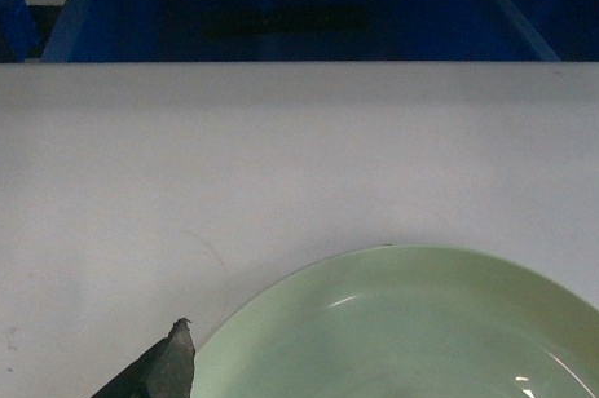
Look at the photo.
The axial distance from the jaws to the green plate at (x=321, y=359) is 5.9 centimeters.
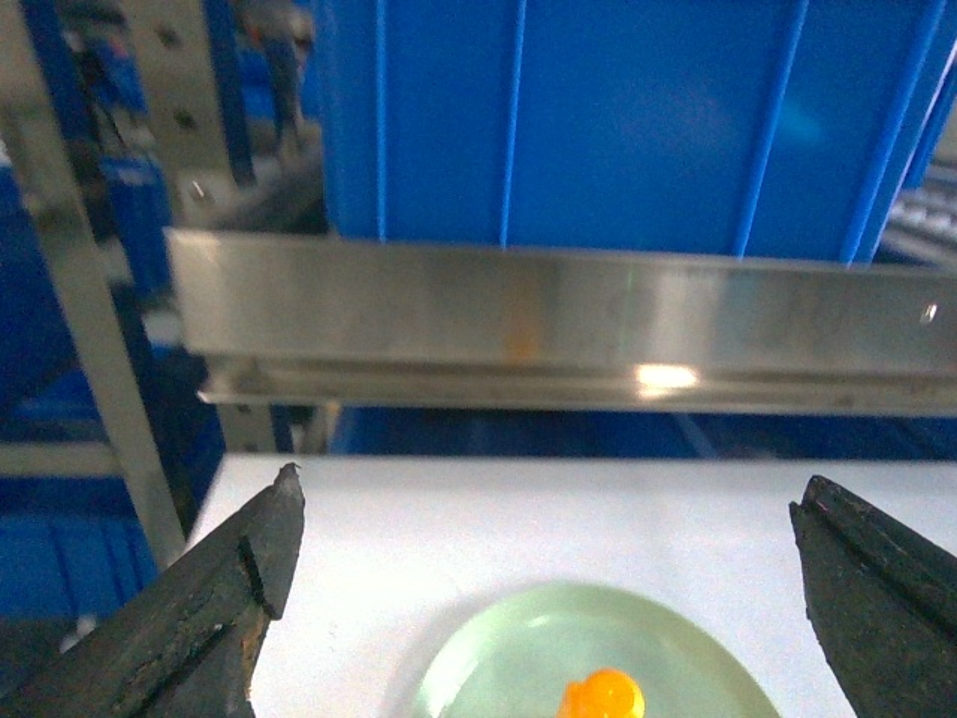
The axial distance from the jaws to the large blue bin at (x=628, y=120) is 26.1 centimeters.
